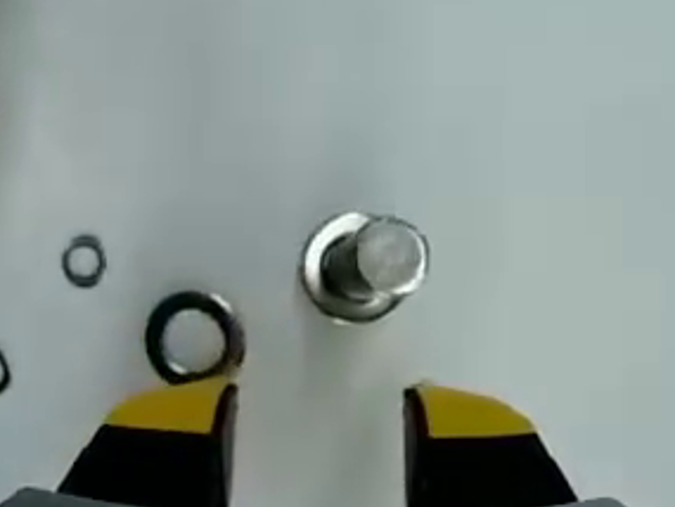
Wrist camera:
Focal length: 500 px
how far away is the spot at (x=624, y=209) from the spot at (x=3, y=129)
[A] 0.260 m
[B] 0.165 m
[C] 0.104 m
[D] 0.066 m
Answer: [A] 0.260 m
Please give distance of the spot at (x=126, y=10) from the spot at (x=254, y=309).
[A] 0.059 m
[B] 0.040 m
[C] 0.087 m
[D] 0.130 m
Answer: [D] 0.130 m
Is the spot at (x=126, y=10) nearer than 0.13 m to the camera or not?
[A] No
[B] Yes
Answer: [A] No
How far off is the spot at (x=631, y=219) from the spot at (x=306, y=150)?
[A] 0.140 m
[B] 0.233 m
Answer: [A] 0.140 m
